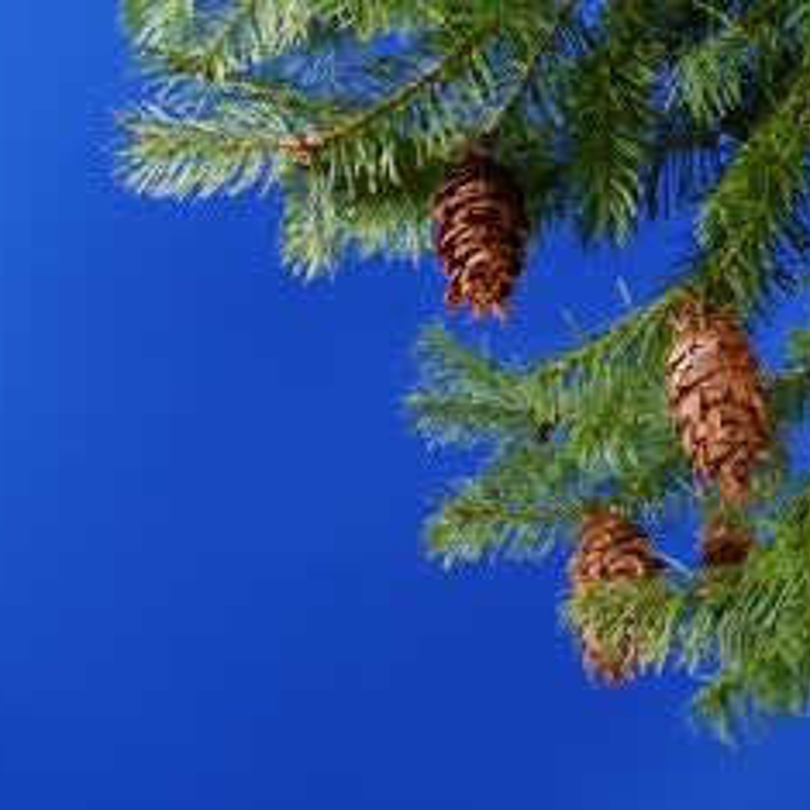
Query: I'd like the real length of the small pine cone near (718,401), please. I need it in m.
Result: 0.073 metres
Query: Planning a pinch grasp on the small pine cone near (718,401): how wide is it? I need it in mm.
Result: 33 millimetres
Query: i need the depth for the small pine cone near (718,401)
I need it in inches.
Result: 43.9 inches
